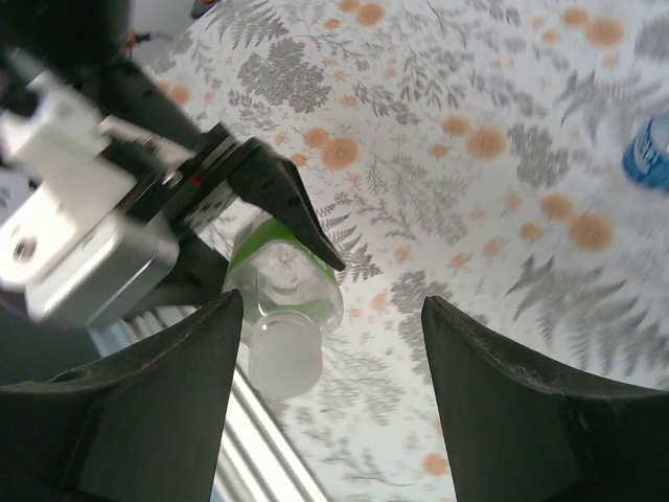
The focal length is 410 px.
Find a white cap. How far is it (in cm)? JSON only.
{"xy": [284, 344], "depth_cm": 17.5}
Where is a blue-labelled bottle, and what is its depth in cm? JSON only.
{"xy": [646, 156], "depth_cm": 32.2}
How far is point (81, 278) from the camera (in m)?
0.12
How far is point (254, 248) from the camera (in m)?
0.23
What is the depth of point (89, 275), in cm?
11.8
